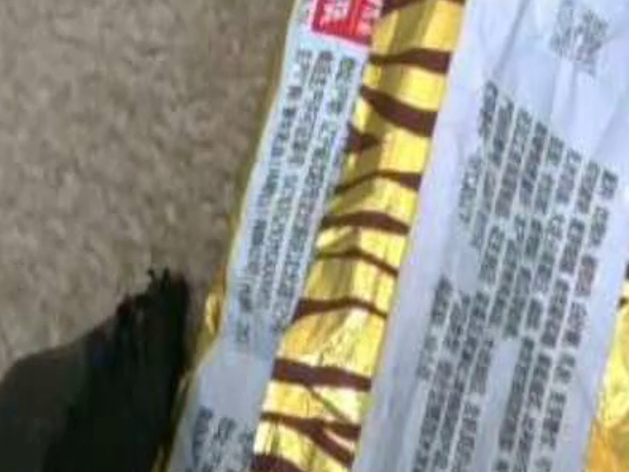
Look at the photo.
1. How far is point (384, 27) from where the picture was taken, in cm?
Point (384, 27) lies at roughly 12.4 centimeters from the camera.
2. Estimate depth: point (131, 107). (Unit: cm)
Point (131, 107) sits 13.3 centimeters from the camera.
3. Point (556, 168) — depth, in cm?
The range from the camera to point (556, 168) is 11.6 centimeters.
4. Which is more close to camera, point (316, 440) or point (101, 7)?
Point (316, 440) and point (101, 7) differ in depth, and the closer of them is point (316, 440).
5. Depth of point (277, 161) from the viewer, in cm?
Point (277, 161) is at a depth of 12.3 centimeters.
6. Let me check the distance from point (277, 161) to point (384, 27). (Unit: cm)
The real-world distance between point (277, 161) and point (384, 27) is approximately 2.3 centimeters.
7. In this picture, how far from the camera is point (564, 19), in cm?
The range from the camera to point (564, 19) is 12.1 centimeters.
